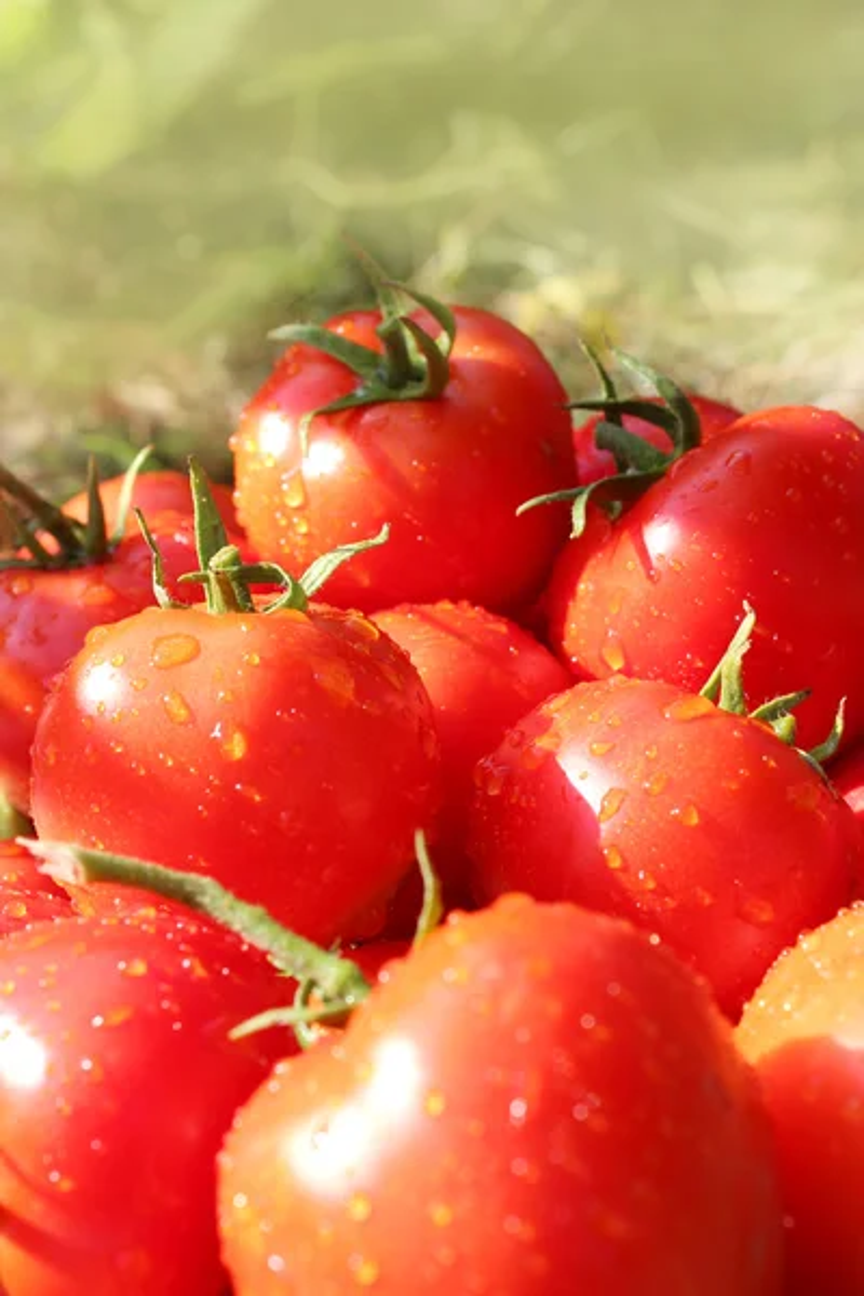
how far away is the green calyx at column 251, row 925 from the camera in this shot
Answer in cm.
Depth: 32.9 centimeters.
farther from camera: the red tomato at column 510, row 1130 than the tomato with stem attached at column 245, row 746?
No.
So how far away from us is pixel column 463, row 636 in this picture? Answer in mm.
Roughly 471 millimeters from the viewpoint.
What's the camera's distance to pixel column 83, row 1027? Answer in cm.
About 34.8 centimeters.
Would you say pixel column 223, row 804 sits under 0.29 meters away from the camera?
No.
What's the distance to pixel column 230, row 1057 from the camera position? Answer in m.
Roughly 0.352 meters.
